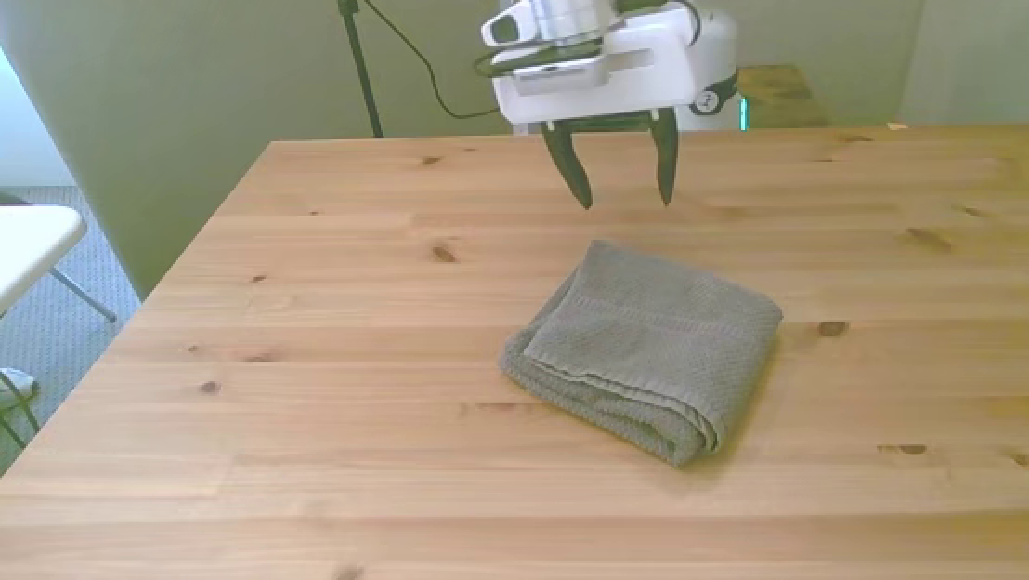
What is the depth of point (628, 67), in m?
0.635
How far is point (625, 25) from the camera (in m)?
0.621
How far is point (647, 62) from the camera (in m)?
0.626
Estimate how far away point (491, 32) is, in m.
0.661
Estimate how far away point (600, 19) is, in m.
0.620
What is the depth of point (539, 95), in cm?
68.7
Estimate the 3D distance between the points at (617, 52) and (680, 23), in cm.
6.1
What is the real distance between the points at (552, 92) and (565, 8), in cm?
9.4
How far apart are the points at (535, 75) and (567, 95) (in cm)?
3.7
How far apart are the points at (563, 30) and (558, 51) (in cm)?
2.9
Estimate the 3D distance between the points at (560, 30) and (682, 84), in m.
0.114
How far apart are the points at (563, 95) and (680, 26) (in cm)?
12.9
